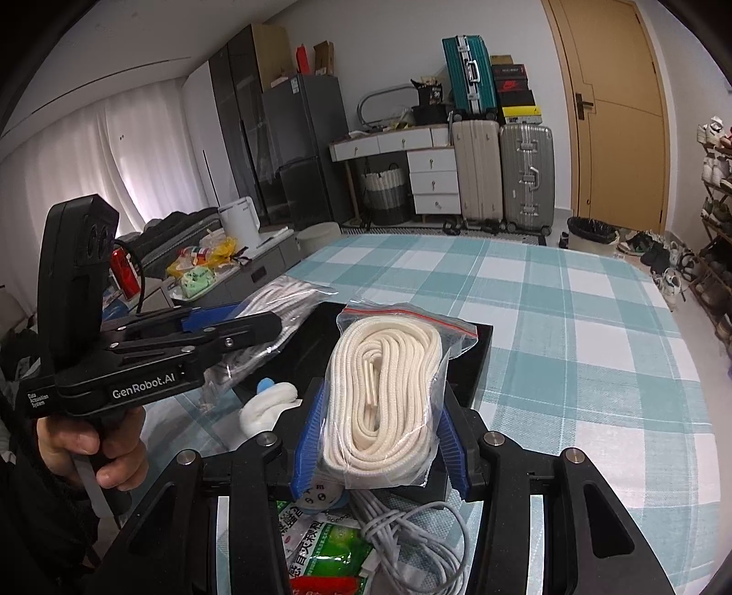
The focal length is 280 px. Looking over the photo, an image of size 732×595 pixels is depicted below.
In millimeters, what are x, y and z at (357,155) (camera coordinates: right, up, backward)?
(-165, 1212, -1864)

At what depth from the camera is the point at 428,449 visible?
96 millimetres

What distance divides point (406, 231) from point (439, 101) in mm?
989

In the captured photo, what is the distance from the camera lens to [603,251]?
83.8 centimetres

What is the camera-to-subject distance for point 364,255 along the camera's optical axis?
1.771 ft

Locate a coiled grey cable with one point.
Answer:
[411,545]

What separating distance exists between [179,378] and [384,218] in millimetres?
2128

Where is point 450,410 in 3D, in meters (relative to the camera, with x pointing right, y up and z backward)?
(0.025, -0.033, -0.093)

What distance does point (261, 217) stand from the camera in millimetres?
2754

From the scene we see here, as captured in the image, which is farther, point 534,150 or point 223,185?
point 223,185

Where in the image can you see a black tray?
(315, 338)

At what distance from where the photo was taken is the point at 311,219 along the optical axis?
7.828 feet

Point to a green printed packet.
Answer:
(330, 553)

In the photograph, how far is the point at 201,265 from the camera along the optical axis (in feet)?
2.827

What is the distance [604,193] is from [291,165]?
2.643 m

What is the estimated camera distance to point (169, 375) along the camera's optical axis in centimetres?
9.8

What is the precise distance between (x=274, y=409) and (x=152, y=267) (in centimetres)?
179.0

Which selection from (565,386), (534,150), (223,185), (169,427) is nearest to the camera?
(565,386)

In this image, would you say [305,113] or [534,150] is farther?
[305,113]

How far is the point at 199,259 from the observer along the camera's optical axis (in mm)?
904
